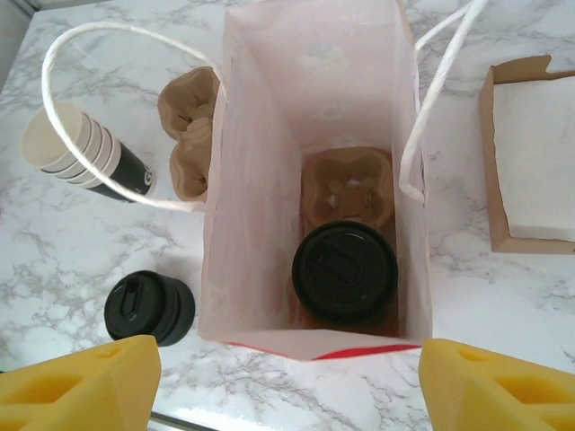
The distance between the lens and pixel (351, 273) is 285 mm.
The distance between the lens and pixel (238, 356) is 430 mm.
The distance between the lens and pixel (275, 68) is 291 mm.
The distance between the lens and pixel (289, 207) is 379 mm.
The distance between the lens and pixel (254, 17) is 242 mm.
The distance between the lens and pixel (189, 113) is 540 mm.
